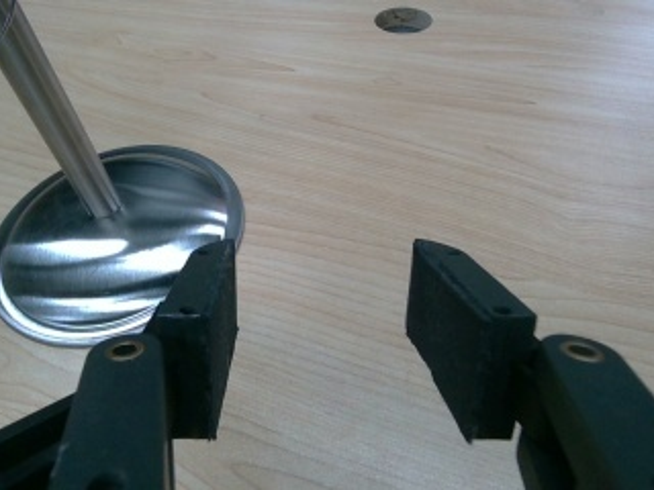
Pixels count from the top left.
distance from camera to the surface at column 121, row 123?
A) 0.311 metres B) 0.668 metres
A
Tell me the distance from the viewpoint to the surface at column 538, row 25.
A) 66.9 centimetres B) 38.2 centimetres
B
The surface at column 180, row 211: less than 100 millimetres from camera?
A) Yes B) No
B
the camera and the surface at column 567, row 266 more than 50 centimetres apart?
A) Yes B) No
B
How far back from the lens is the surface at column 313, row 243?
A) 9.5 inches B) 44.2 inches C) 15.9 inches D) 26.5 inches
A
